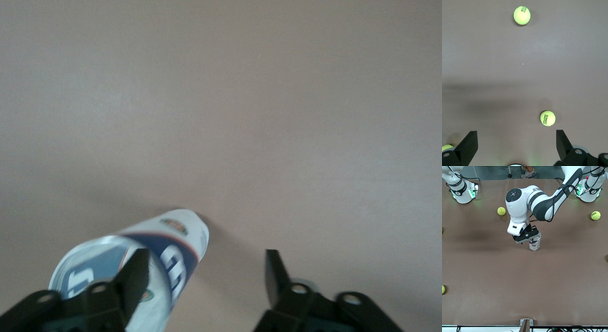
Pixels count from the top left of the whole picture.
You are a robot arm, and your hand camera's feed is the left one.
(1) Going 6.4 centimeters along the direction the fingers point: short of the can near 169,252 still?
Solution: No
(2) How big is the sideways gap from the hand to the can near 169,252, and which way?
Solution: 2.9 centimeters to the left to line up with the can near 169,252.
